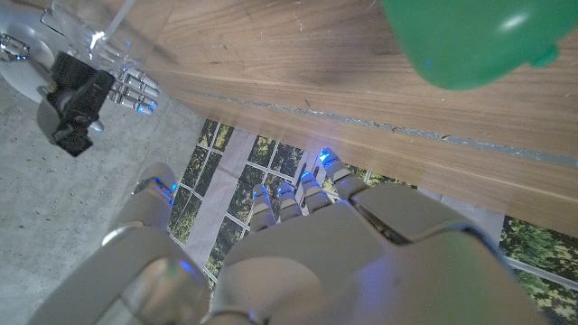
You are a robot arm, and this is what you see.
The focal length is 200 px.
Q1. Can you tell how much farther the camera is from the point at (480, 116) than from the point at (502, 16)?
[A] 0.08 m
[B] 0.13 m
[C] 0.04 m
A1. B

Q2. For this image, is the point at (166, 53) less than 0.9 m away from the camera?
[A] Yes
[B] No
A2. A

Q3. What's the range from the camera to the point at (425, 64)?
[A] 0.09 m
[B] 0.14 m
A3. A

